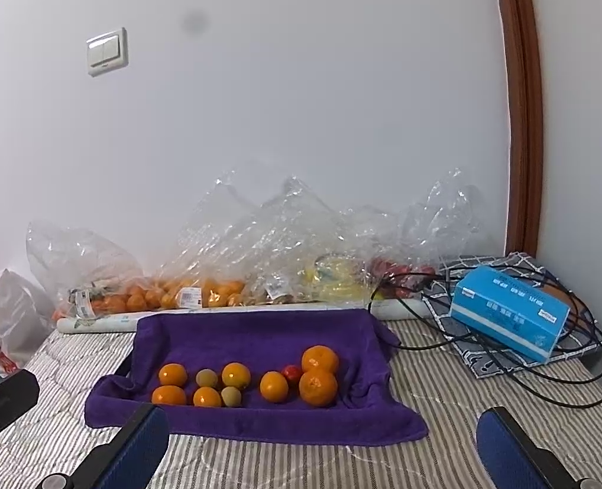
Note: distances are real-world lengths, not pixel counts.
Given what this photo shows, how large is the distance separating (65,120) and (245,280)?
515 mm

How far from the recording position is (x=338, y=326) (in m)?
0.503

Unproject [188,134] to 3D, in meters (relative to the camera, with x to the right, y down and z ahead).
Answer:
(-0.207, -0.209, 0.637)

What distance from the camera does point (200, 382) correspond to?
40.8 centimetres

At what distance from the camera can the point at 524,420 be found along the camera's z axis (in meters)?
0.305

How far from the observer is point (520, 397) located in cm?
34.1

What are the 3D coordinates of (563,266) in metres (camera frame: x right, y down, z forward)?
(0.478, 0.021, 0.543)

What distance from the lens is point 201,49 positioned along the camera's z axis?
59.0 centimetres

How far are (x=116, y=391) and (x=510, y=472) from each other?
1.454 feet

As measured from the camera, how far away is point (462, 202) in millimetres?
611

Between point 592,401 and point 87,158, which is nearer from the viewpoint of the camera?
point 592,401

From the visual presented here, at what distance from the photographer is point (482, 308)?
428 mm

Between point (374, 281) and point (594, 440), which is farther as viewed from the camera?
point (374, 281)

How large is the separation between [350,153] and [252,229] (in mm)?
222

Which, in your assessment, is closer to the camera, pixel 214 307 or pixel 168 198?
pixel 214 307

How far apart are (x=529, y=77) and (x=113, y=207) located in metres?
0.854

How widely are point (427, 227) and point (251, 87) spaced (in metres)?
0.396

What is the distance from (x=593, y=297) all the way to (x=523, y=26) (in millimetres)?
524

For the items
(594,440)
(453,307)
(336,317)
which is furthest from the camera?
(336,317)

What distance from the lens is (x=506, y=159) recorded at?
648mm

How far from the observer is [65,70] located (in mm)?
584

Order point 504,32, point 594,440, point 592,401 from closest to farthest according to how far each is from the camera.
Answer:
1. point 594,440
2. point 592,401
3. point 504,32

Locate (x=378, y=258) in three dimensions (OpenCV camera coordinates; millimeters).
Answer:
(120, 20, 556)
